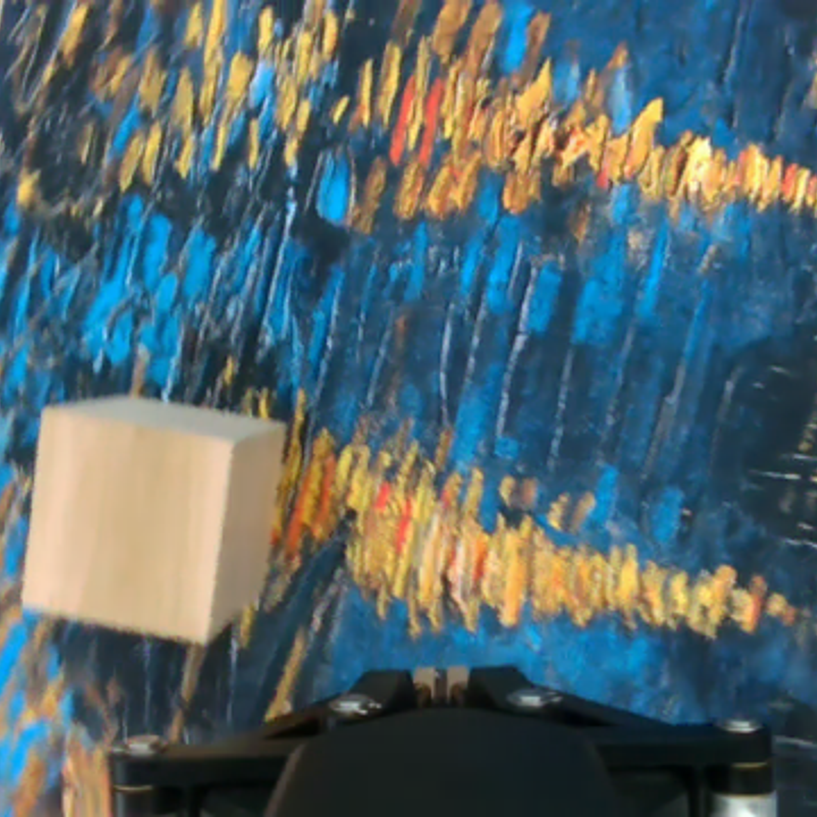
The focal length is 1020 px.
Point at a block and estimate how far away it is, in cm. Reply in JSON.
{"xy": [155, 491], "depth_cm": 29.7}
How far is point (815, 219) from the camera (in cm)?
33.1
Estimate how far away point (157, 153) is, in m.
0.350
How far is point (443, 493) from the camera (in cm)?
34.8
